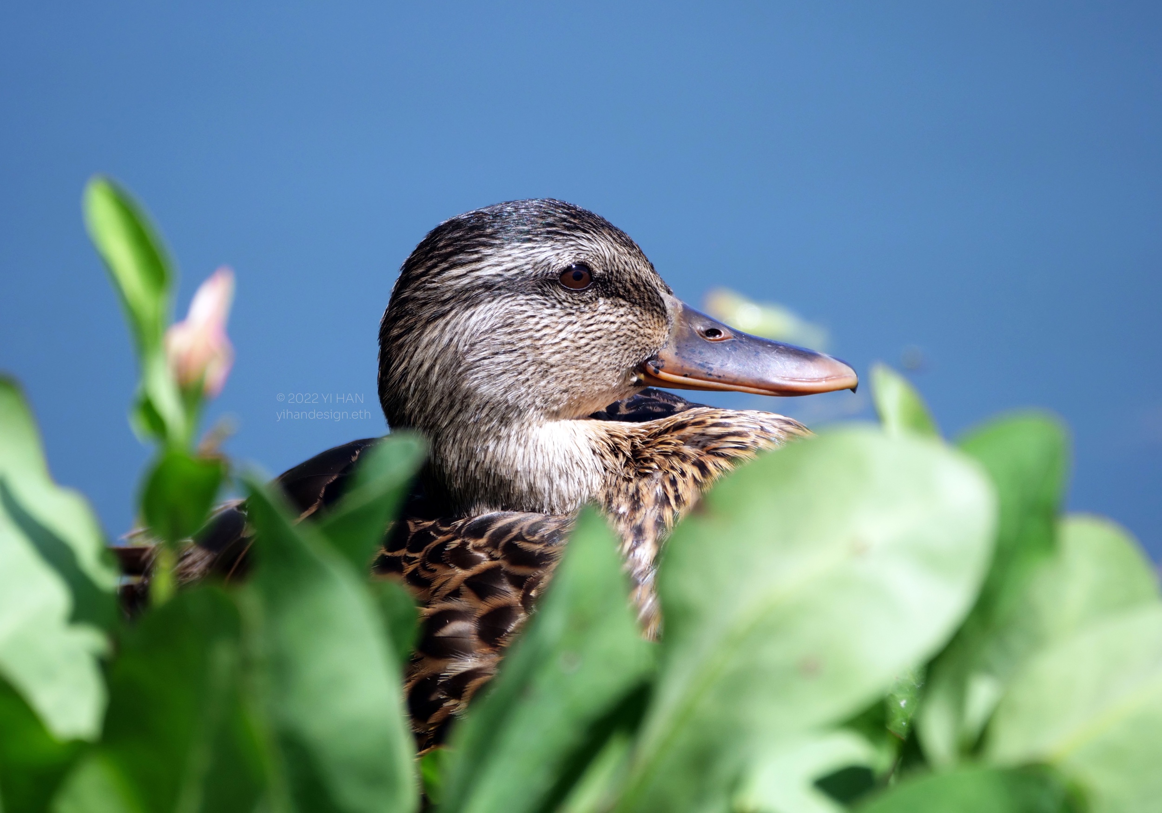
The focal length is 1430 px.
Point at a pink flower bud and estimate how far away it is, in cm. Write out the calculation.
Position in the image: (203, 337)
Edges: (192, 386), (222, 266)
Size in the image = √((222 − 192)² + (386 − 266)²) = 124 px
Actual size ≈ 3.0 cm
Depth = focal length × actual size / size in the image = 1430 × 3.0 / 124 = 34.6 cm
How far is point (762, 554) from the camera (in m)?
0.334
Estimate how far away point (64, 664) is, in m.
0.343
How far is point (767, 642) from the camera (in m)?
0.334
